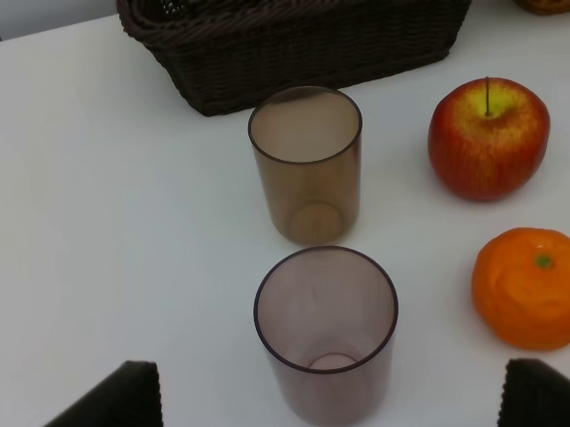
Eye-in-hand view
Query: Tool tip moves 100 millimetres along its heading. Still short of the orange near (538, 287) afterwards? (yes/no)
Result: yes
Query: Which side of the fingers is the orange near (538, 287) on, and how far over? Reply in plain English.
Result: Roughly 130 millimetres right for the orange near (538, 287).
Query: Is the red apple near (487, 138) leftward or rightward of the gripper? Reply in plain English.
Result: Right!
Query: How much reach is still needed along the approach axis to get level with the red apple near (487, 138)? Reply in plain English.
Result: About 295 millimetres, forward only.
